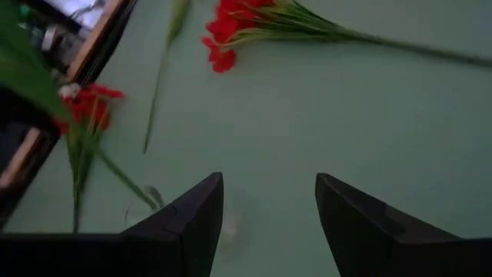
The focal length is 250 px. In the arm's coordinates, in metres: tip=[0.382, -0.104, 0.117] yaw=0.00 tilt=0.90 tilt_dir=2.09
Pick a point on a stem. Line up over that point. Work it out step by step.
Stem: pixel (443, 54)
Spot straight below the gripper: (340, 210)
Error right in the image ~ 0.098 m
Error up in the image ~ 0.121 m
Image right, in the arm's axes = (cos(yaw), sin(yaw)) = (cos(0.00), sin(0.00)) = (1.000, 0.000)
Image up, in the arm's axes = (-sin(yaw), cos(yaw)) = (0.000, 1.000)
Move = error right * image right + error up * image up = 0.098 * (1.000, 0.000) + 0.121 * (0.000, 1.000) = (0.098, 0.121) m
Goal = tip + move = (0.382, -0.104) + (0.098, 0.121) = (0.480, 0.017) m
Distance to move = sqrt(0.098**2 + 0.121**2) = 0.156 m
Lined up to begin with (within 0.02 m)? 0.156 >= 0.02, so no
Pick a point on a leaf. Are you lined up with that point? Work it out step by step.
Leaf: pixel (178, 23)
Spot straight below the gripper: (340, 210)
Error right in the image ~ -0.213 m
Error up in the image ~ 0.304 m
Image right, in the arm's axes = (cos(yaw), sin(yaw)) = (cos(0.00), sin(0.00)) = (1.000, 0.000)
Image up, in the arm's axes = (-sin(yaw), cos(yaw)) = (0.000, 1.000)
Move = error right * image right + error up * image up = -0.213 * (1.000, 0.000) + 0.304 * (0.000, 1.000) = (-0.213, 0.304) m
Goal = tip + move = (0.382, -0.104) + (-0.213, 0.304) = (0.169, 0.200) m
Distance to move = sqrt((-0.213)**2 + 0.304**2) = 0.371 m
Lined up (within 0.02 m)? 0.371 >= 0.02, so no
